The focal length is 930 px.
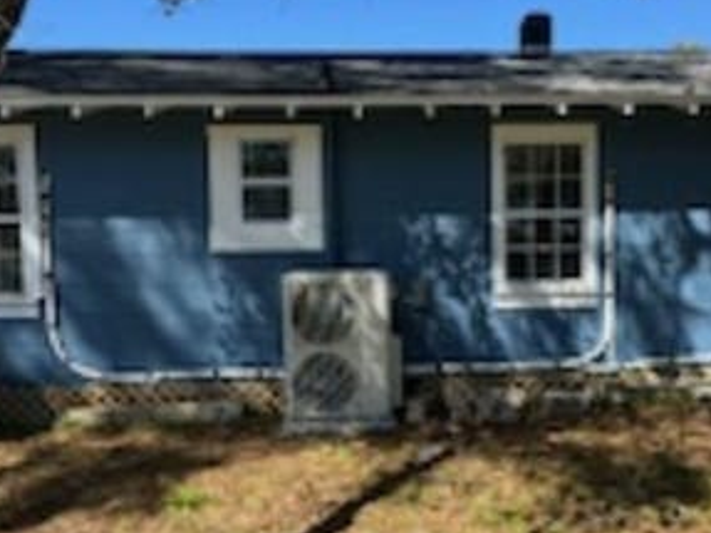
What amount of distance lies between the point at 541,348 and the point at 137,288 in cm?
358

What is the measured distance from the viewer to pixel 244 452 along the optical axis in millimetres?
7023

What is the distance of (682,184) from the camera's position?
27.4 feet

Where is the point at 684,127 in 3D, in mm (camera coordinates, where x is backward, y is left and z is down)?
(-8349, -2999, -1257)

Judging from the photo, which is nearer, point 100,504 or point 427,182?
point 100,504

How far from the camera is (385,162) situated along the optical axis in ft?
27.1

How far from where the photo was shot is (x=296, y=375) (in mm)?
7476

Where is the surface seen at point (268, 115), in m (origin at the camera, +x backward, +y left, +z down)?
(-8.11, 0.73, -1.29)

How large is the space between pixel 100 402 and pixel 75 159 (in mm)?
2078

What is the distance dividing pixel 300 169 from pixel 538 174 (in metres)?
2.13

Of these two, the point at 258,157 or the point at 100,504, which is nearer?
the point at 100,504

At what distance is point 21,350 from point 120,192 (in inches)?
62.4

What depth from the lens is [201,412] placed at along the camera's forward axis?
8041mm

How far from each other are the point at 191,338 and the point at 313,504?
2784mm

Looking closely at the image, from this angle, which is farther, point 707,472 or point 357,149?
point 357,149

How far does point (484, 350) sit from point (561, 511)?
2844mm

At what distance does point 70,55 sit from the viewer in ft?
33.3

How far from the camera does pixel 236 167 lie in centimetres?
819

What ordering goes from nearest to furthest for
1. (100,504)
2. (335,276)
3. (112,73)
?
(100,504), (335,276), (112,73)

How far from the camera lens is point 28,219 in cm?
810

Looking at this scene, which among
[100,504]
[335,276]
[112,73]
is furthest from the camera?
[112,73]

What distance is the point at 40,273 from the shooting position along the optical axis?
8.09 m

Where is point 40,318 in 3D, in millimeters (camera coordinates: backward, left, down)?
(-8108, 2651, 449)
